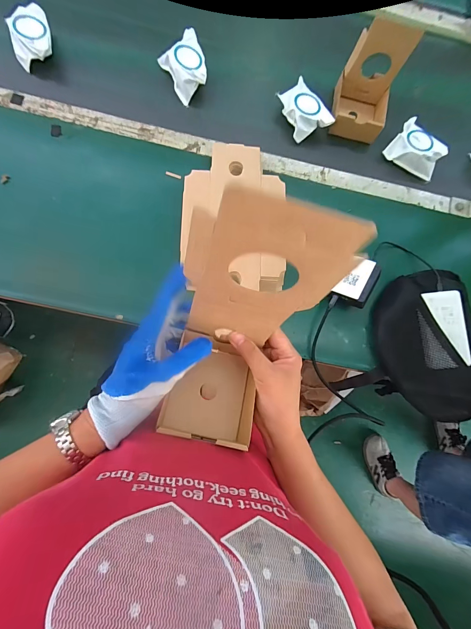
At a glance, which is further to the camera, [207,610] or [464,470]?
[464,470]

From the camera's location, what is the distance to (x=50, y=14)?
632 millimetres

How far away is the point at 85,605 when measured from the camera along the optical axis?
0.492 ft

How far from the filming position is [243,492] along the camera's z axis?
251mm

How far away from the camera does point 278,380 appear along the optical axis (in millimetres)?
327

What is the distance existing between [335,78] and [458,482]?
3.564ft

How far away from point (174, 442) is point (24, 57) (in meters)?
0.764

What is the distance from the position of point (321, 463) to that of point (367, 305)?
986mm

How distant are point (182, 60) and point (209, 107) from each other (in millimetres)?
90

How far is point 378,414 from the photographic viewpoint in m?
1.366

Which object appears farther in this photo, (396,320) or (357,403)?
(357,403)

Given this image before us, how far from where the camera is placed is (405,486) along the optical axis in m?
1.149

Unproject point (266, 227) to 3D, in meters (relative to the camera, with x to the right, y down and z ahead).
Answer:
(0.019, -0.053, 0.184)

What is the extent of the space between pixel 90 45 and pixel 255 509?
875mm

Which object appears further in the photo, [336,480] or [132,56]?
[336,480]

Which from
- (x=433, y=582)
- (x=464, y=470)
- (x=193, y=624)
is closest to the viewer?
(x=193, y=624)

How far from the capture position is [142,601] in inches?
6.22

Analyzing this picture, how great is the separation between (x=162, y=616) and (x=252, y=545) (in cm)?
6.7

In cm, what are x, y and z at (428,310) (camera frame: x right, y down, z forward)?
(34.8, -0.7, 54.9)

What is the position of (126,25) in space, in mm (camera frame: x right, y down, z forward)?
(-235, -622, 656)

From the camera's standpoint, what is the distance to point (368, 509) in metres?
1.253

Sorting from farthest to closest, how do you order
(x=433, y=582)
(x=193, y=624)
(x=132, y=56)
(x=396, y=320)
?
(x=433, y=582) > (x=132, y=56) > (x=396, y=320) > (x=193, y=624)

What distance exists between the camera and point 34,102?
0.586 metres
